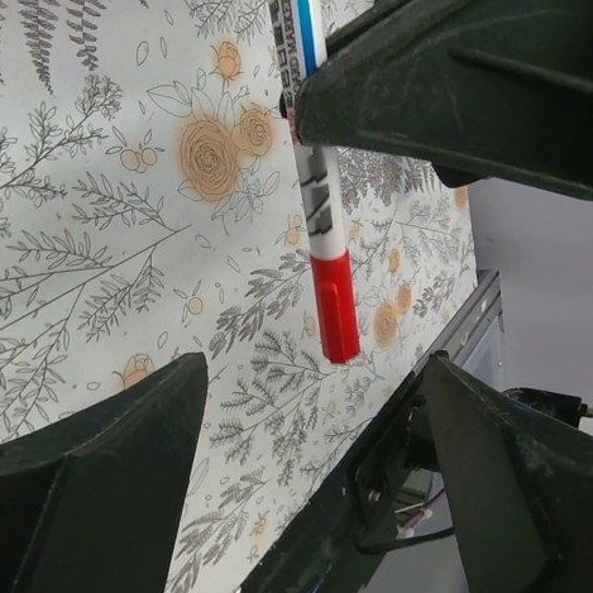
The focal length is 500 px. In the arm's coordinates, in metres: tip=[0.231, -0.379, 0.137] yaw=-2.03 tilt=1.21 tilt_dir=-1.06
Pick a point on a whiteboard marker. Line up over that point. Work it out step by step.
Whiteboard marker: at (331, 287)
Going straight down, the gripper lands at: (95, 349)
Offset right in the picture ≈ -0.011 m (as if seen from straight overhead; perspective puts the point's pixel right of the landing spot)
Offset up in the picture ≈ 0.024 m
Picture right, in the arm's axes = (cos(yaw), sin(yaw)) = (cos(-2.03), sin(-2.03)) = (-0.443, -0.896)
Picture up, in the arm's axes = (-sin(yaw), cos(yaw)) = (0.896, -0.443)
Move = offset right * picture right + offset up * picture up = -0.011 * (-0.443, -0.896) + 0.024 * (0.896, -0.443) = (0.026, -0.001) m
New position = tip + move = (0.231, -0.379) + (0.026, -0.001) = (0.257, -0.380) m
Distance to move = sqrt(0.026^2 + (-0.001)^2) = 0.026 m
Lined up to begin with (within 0.02 m)? 0.026 >= 0.02, so no
